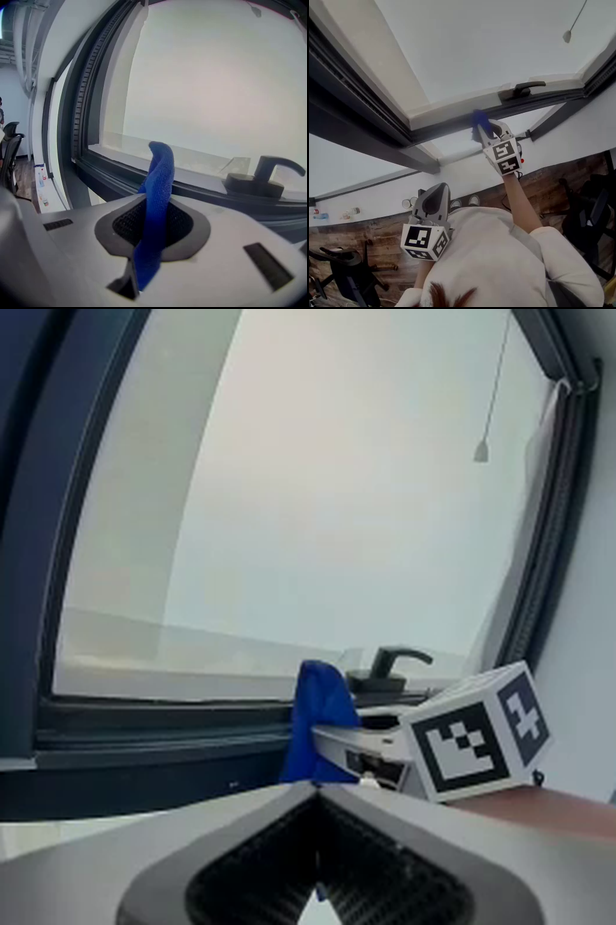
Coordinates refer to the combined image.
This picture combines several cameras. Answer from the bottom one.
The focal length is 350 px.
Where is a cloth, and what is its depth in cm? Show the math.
Location: (322, 719)
Edge pixels: (291, 720), (355, 725)
Size in the image = √((355 − 291)² + (725 − 720)²) = 64 px
Physical size ≈ 6.2 cm
Distance from the camera = focal length × physical size ÷ size in the image = 350 × 6.2 ÷ 64 = 33.9 cm
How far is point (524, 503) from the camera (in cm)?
65.6
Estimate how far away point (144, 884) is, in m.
0.06
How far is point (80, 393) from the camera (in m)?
0.15
